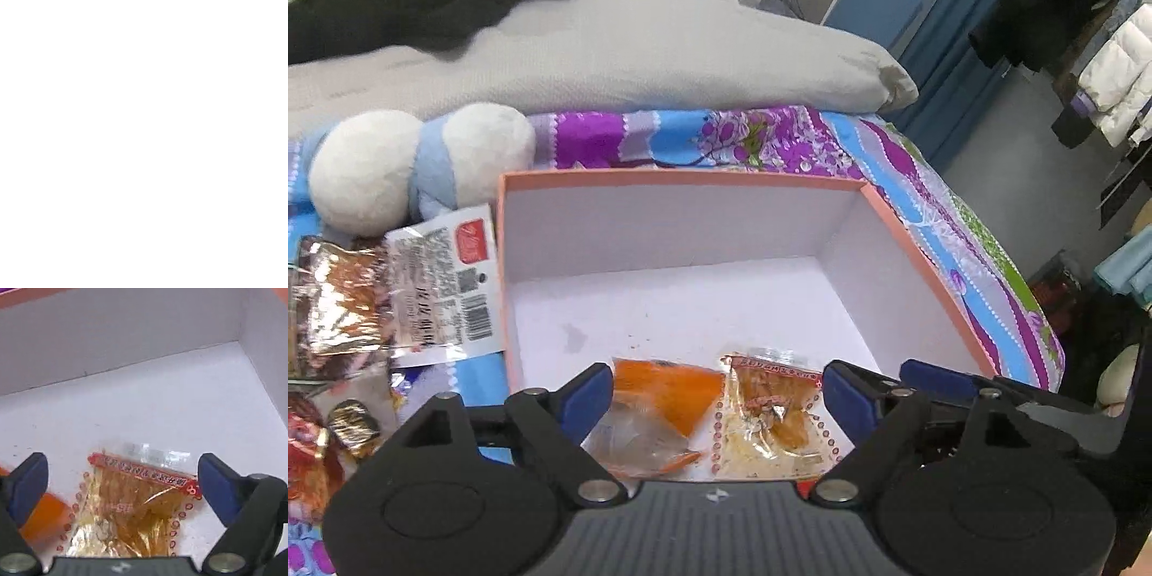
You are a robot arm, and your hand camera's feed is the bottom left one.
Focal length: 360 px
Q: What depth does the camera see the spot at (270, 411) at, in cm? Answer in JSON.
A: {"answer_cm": 29.7}
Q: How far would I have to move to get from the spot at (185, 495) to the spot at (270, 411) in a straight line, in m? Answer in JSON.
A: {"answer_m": 0.109}
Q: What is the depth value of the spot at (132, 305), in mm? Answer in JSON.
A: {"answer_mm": 288}
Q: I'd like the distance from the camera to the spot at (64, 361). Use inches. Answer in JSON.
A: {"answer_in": 12.7}
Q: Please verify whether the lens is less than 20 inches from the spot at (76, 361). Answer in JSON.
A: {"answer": true}
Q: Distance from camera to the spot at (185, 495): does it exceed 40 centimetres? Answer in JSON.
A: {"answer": false}
